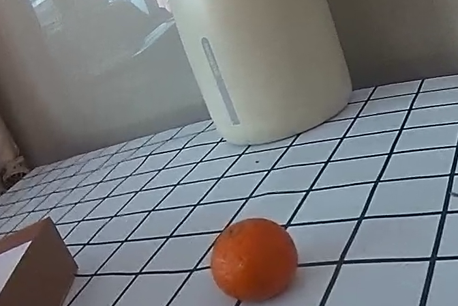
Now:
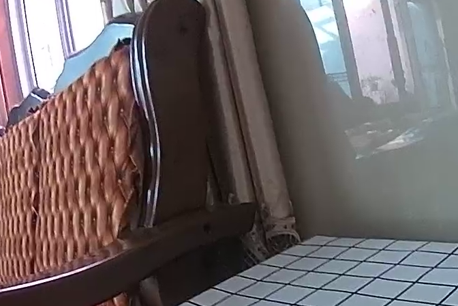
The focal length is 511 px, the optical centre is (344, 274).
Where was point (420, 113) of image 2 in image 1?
[79, 37]
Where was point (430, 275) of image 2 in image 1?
[87, 178]
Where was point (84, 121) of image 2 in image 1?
out of view
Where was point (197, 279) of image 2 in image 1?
out of view
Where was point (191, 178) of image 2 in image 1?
out of view
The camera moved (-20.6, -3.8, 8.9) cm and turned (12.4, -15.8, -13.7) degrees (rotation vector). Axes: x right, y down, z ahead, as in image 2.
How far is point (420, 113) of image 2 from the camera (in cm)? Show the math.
Same point in image 1: (79, 37)
Lens distortion: too large to triangulate
Estimated depth ≈ 59.8 cm
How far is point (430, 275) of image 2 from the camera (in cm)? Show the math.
Same point in image 1: (87, 178)
Lens distortion: too large to triangulate
Estimated depth ≈ 51.0 cm
